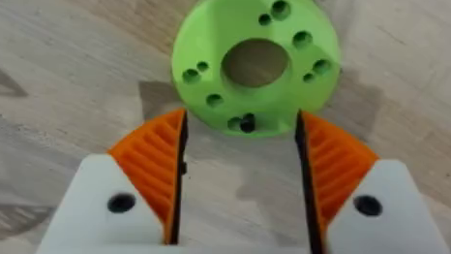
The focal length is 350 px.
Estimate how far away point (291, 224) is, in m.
0.280
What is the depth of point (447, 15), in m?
0.191
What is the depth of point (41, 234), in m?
0.281
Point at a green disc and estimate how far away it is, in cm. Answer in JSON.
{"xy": [255, 8], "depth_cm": 16.8}
